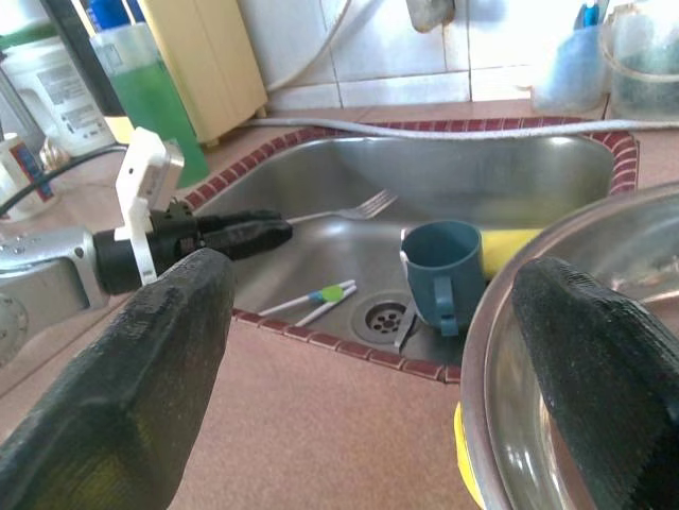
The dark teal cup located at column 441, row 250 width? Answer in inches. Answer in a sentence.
A gripper closing on the dark teal cup located at column 441, row 250 needs an opening of about 3in.
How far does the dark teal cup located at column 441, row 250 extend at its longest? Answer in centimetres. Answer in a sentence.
The span of the dark teal cup located at column 441, row 250 along its longest direction is 12cm.
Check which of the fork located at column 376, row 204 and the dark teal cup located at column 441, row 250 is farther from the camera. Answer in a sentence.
Of the fork located at column 376, row 204 and the dark teal cup located at column 441, row 250, the one farther from the camera is the fork.
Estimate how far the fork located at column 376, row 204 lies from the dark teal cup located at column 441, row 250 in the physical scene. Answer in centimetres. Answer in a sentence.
The distance from the dark teal cup located at column 441, row 250 to the fork located at column 376, row 204 is 16cm.
